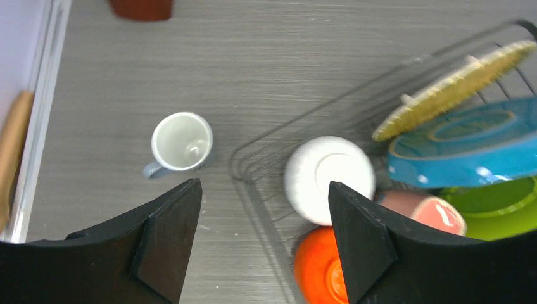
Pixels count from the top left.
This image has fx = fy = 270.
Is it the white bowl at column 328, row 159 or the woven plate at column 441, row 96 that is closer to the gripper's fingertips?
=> the white bowl
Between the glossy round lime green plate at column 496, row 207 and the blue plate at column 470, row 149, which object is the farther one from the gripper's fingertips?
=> the glossy round lime green plate
